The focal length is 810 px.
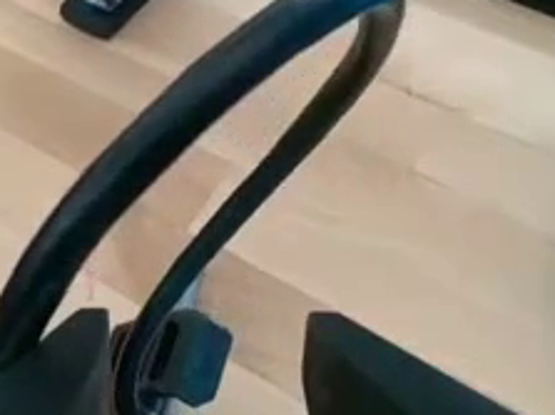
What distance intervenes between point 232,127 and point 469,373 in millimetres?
171

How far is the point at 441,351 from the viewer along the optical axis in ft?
1.262

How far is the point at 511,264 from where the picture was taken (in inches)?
16.26

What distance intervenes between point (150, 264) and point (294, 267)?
2.76 inches

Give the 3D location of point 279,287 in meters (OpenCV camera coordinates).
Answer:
(0.000, 0.038, 0.394)

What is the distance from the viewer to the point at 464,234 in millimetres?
419

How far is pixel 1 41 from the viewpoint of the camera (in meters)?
0.461

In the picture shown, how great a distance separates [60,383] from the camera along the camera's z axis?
0.076 m

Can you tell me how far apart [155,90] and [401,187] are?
0.143 meters

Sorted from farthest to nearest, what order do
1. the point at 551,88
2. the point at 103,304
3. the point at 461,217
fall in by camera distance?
the point at 551,88
the point at 461,217
the point at 103,304

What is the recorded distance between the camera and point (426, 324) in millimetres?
391

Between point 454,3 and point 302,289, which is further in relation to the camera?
point 454,3

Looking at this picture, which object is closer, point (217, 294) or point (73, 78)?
point (217, 294)

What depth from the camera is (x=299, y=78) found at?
0.465m

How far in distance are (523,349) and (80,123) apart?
0.813 feet

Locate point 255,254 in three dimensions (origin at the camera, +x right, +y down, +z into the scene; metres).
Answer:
(-0.012, 0.023, 0.401)

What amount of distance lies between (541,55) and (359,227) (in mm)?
161

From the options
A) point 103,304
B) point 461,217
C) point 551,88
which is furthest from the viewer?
point 551,88

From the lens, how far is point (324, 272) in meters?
0.400

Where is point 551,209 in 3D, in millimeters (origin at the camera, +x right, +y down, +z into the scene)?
(134, 1, 432)

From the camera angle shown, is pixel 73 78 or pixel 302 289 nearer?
pixel 302 289

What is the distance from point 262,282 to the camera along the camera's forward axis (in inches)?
15.52

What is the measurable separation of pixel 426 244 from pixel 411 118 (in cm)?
7.9
